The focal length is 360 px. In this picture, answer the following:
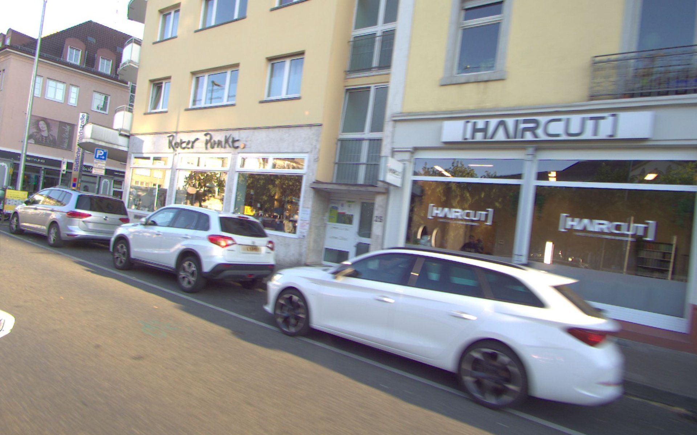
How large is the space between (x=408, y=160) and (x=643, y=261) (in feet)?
25.3

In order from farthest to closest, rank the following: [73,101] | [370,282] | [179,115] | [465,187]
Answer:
[73,101] → [179,115] → [465,187] → [370,282]

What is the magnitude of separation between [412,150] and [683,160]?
540cm

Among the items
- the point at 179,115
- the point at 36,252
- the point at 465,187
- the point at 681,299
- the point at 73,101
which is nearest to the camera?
the point at 681,299

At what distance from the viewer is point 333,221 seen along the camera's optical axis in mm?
11554

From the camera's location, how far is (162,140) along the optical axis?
1543cm

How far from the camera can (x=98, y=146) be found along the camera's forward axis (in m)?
16.6

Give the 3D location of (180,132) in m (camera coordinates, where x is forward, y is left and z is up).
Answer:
(14.78, 7.01, 3.75)

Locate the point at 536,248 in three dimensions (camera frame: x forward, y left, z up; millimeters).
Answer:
(12317, -6392, -700)

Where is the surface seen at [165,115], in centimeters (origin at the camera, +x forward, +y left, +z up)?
(1540, 794, 463)

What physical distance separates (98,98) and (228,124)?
24.9 meters

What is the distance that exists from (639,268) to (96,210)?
15.9 m

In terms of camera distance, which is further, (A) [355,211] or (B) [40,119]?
(B) [40,119]

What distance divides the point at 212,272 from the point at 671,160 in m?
8.87

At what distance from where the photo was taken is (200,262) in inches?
264

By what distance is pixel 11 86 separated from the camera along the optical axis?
88.3ft

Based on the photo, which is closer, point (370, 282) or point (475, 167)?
point (370, 282)

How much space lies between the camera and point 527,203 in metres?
7.87

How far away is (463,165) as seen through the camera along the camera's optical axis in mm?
10561

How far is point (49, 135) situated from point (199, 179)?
52.2ft

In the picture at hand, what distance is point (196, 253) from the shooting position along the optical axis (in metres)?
6.68

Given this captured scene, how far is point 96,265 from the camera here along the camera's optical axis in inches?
322

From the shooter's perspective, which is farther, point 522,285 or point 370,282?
point 370,282
